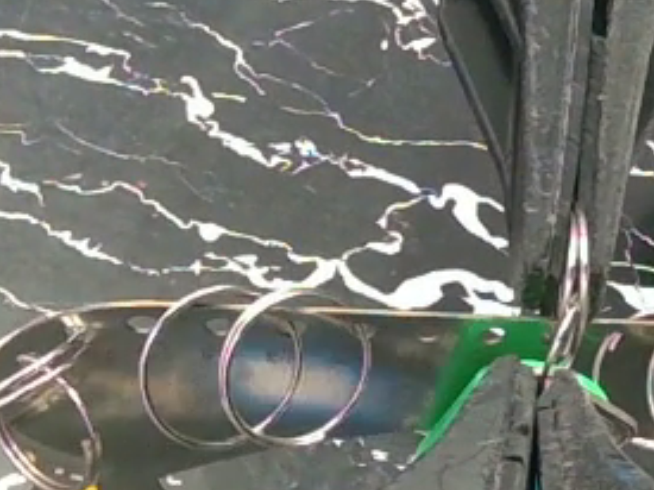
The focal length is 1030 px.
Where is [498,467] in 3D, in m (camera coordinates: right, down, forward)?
(0.017, 0.022, 0.100)

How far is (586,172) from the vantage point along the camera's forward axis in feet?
0.491

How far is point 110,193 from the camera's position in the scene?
35.0 cm

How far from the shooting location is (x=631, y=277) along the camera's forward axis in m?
0.371

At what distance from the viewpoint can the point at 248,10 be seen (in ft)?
1.378

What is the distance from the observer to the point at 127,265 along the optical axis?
1.094ft

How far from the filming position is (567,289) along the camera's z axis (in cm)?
15.0

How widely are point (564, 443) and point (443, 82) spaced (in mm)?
326

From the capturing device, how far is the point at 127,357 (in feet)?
0.497

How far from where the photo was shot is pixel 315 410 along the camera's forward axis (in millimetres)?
151

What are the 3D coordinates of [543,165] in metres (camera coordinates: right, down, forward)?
(0.032, -0.012, 0.151)

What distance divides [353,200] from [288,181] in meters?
0.023

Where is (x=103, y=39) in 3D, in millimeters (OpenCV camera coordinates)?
(-77, -74, 394)

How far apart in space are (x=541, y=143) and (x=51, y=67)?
264 mm

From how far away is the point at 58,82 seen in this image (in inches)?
14.78
